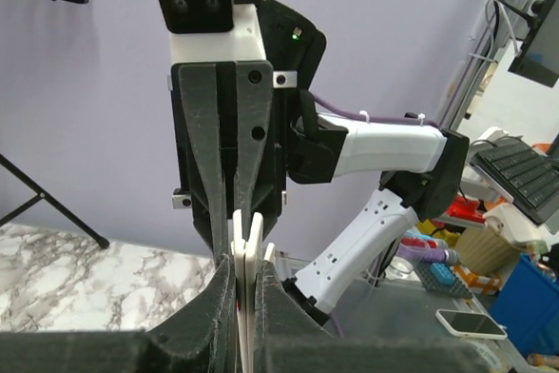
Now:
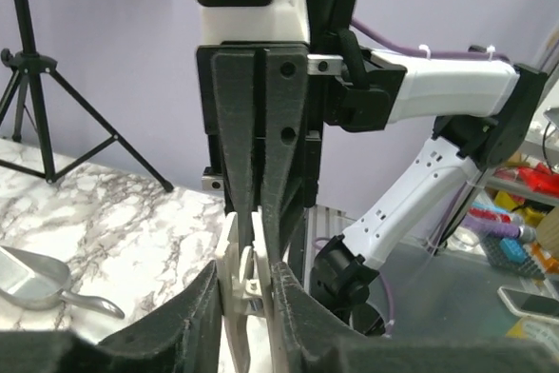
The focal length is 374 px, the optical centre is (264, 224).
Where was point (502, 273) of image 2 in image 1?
[436, 296]
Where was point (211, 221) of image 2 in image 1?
[153, 275]
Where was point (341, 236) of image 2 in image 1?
[294, 279]
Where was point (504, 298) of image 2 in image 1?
[442, 320]
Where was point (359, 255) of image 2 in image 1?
[311, 297]
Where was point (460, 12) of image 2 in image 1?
[374, 66]
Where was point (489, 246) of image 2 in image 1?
[422, 272]
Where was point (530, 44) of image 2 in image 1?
[435, 93]
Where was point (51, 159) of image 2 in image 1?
out of view
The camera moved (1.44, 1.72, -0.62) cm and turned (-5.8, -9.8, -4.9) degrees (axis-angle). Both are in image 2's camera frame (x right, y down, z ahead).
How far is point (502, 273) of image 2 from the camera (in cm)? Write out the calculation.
Same point in image 1: (436, 296)
Lens distortion: small
Without the rotation = (436, 296) rotated by (5.8, 9.8, 4.9) degrees = (511, 281)
Parallax in x = 511 − 502 = 9 px, too small to triangulate
Estimated depth ≈ 84.6 cm
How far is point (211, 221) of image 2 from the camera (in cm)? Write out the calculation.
Same point in image 1: (153, 275)
Lens distortion: small
Without the rotation = (153, 275) rotated by (5.8, 9.8, 4.9) degrees = (218, 229)
Parallax in y = 229 − 221 = 8 px, too small to triangulate
Estimated depth ≈ 75.7 cm
